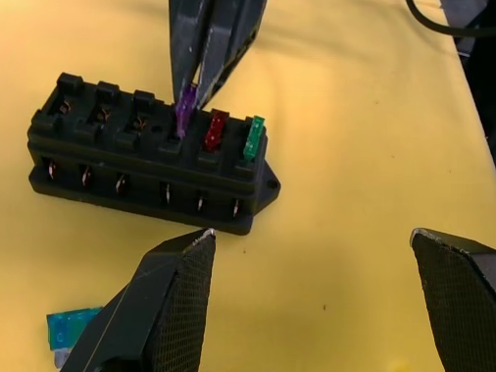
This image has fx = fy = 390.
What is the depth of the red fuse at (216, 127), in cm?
16.7
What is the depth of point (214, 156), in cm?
15.3
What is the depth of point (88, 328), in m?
0.063
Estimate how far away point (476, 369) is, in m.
0.071
